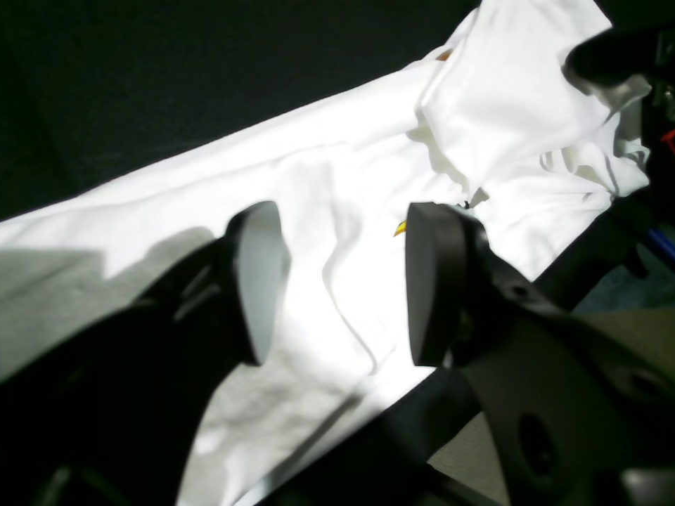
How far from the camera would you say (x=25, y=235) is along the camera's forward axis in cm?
17.1

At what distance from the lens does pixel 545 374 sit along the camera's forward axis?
65 millimetres

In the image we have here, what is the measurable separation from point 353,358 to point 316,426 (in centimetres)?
3.8

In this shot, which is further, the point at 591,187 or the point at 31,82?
the point at 591,187

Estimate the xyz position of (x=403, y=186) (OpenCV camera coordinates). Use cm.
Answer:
(4.1, -4.1, 23.5)

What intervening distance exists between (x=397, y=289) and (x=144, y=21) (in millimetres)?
200

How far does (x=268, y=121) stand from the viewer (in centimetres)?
21.7

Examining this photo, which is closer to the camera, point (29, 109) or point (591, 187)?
point (29, 109)

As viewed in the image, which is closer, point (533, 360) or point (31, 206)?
point (533, 360)

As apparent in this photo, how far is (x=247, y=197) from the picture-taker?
204 millimetres

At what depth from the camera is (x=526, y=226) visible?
260 millimetres

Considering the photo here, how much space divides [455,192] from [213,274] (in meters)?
0.197

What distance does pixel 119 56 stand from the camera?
199 mm

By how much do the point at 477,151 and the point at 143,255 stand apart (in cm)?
20.6

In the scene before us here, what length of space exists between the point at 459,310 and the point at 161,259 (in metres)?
0.150

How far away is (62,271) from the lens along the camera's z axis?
17.3 centimetres

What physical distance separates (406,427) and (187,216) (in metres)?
0.162

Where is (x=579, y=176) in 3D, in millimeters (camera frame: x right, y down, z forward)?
(184, -58, 284)

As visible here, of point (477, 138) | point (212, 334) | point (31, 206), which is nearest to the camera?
point (212, 334)

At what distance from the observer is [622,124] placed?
0.306 metres

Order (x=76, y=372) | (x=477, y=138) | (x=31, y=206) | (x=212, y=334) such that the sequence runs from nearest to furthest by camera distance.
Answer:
(x=76, y=372)
(x=212, y=334)
(x=31, y=206)
(x=477, y=138)

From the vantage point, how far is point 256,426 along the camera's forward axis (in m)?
0.185

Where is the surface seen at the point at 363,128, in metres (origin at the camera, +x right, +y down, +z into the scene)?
(0.016, -0.076, 0.234)
